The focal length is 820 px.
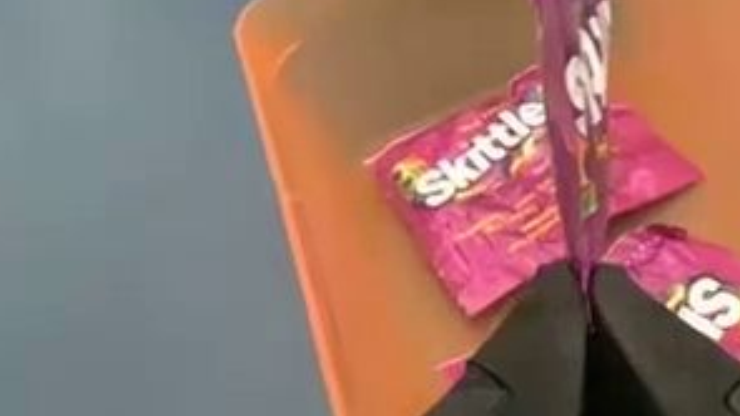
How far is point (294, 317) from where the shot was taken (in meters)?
0.26

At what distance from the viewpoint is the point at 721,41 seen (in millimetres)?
205

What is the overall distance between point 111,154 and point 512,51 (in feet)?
0.55

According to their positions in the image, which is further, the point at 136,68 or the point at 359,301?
the point at 136,68

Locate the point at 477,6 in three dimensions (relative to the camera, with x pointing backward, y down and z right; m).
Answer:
(-0.261, -0.066, 0.035)

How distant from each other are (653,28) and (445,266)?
0.318ft

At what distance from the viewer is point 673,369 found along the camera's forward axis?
7.3 cm

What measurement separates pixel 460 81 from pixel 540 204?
6.2cm

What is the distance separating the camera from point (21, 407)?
0.27m

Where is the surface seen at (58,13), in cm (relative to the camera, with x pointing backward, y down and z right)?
(-44.0, -9.9, -15.5)

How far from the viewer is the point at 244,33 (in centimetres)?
24.1

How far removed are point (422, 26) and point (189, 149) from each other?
11.4cm

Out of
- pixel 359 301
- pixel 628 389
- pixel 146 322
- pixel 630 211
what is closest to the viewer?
pixel 628 389

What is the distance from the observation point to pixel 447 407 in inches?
2.69

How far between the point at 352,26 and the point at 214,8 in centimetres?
15.6

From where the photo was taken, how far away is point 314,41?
0.26m

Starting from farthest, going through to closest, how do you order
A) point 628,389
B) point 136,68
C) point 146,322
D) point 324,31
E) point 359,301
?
point 136,68 → point 146,322 → point 324,31 → point 359,301 → point 628,389

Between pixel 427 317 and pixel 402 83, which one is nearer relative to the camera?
pixel 427 317

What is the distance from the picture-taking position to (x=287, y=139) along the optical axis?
0.23 meters

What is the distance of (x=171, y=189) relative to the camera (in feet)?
1.03

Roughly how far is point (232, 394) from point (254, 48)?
9.8 cm

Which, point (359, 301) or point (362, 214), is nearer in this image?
point (359, 301)

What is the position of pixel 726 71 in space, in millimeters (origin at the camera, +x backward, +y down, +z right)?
(-209, -37, 97)
